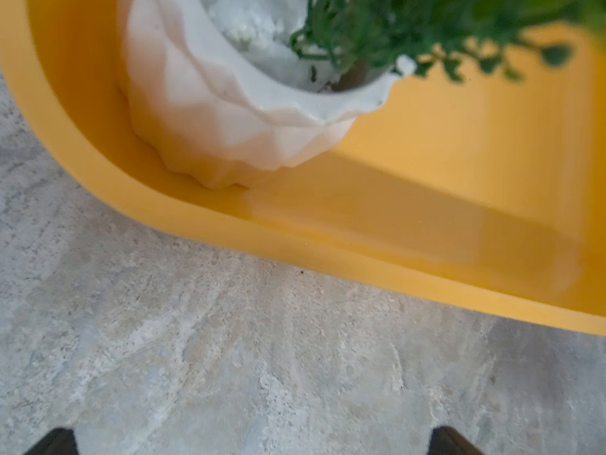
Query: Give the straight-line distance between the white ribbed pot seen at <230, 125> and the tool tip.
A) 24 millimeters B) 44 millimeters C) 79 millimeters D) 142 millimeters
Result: C
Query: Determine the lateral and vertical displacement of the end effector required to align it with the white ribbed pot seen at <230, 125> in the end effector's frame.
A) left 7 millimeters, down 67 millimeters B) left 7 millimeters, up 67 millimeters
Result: B
